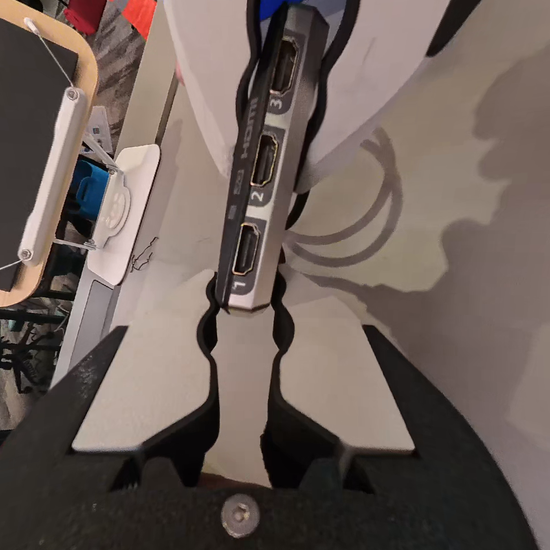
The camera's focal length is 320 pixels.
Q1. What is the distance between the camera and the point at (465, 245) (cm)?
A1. roughly 19.9 cm

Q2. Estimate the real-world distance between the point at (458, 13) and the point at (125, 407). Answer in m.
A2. roughly 0.123 m

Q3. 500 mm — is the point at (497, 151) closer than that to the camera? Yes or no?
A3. yes

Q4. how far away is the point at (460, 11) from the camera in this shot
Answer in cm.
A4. roughly 8.7 cm

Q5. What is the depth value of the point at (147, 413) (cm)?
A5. roughly 6.4 cm

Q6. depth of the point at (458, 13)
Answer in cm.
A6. roughly 8.7 cm

